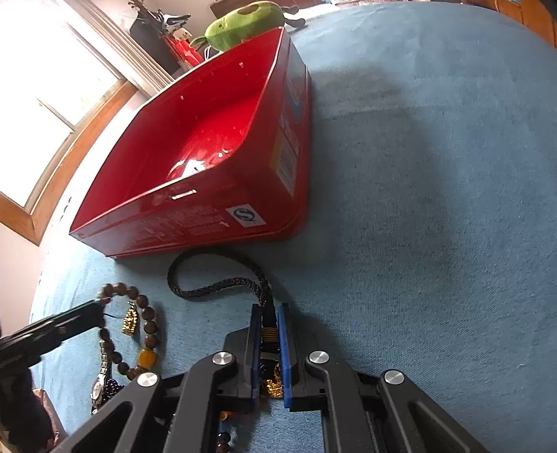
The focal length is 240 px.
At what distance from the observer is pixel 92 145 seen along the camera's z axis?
126.6 centimetres

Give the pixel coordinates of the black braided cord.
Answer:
(213,290)

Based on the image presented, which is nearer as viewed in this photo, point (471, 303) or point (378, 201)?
point (471, 303)

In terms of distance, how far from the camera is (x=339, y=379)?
0.189ft

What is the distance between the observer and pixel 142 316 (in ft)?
0.522

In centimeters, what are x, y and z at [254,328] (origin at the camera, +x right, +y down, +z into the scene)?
(-0.9, 3.8, 8.5)

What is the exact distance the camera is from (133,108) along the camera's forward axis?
1.568 m

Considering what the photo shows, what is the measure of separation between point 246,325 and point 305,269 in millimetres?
47

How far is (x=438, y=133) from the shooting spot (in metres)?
0.137

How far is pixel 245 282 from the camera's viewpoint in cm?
14.4

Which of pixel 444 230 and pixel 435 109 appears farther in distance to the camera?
pixel 435 109

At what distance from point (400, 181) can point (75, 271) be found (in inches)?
17.84

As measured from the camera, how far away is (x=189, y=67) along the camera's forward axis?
186.1 cm

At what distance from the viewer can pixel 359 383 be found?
0.062m

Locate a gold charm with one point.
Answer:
[130,321]

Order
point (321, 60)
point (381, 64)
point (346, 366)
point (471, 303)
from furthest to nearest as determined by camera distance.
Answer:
1. point (321, 60)
2. point (381, 64)
3. point (471, 303)
4. point (346, 366)

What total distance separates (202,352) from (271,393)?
2.15 inches

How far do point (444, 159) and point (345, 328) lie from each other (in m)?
0.121

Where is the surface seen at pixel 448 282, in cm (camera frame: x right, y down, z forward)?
(8.4, 2.5, 9.5)
